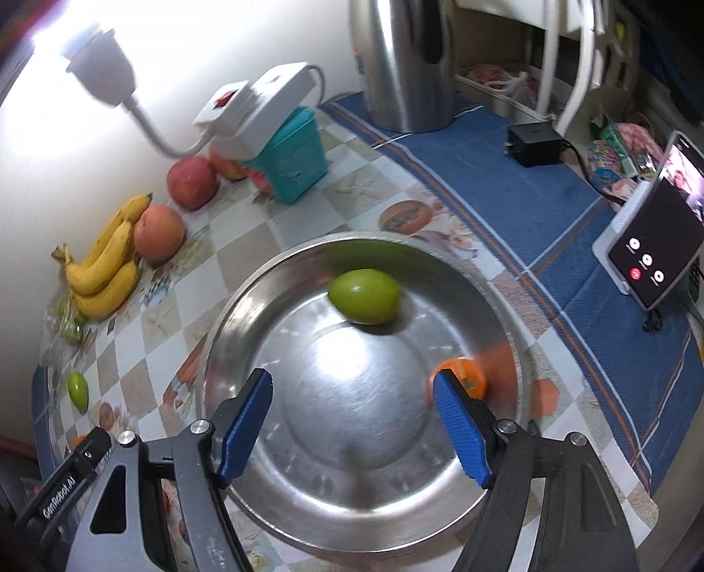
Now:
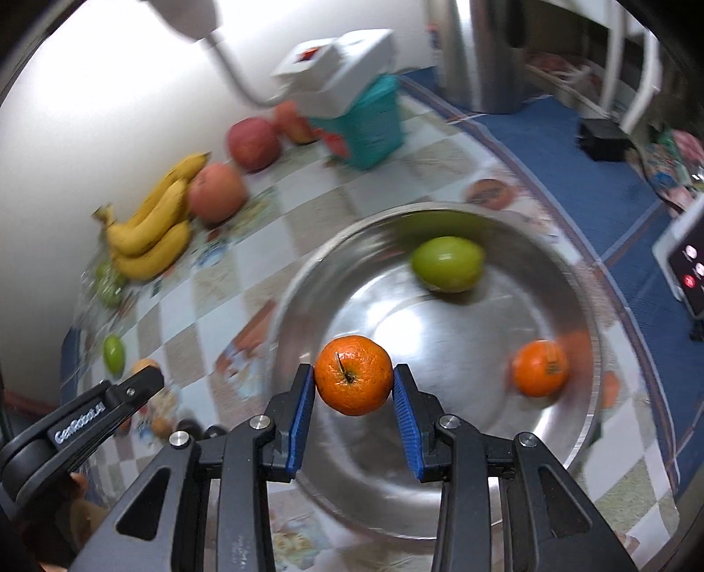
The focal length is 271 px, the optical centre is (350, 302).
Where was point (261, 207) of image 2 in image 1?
[197, 246]
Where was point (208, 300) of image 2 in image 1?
[155, 336]
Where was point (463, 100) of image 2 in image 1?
[391, 122]
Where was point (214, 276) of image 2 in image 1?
[158, 314]
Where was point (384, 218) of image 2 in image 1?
[296, 253]
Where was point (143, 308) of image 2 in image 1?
[101, 345]
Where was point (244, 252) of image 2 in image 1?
[182, 290]
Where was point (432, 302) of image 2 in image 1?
[348, 328]
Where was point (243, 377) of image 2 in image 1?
[187, 408]
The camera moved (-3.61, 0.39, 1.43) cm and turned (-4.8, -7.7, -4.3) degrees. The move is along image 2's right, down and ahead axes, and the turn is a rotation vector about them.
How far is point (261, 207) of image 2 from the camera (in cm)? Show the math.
Same point in image 1: (197, 246)
Lens distortion: too large to triangulate
Depth ≈ 28.4 cm
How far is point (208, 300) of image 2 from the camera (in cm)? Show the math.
Same point in image 1: (155, 336)
Lens distortion: too large to triangulate
Depth ≈ 26.1 cm
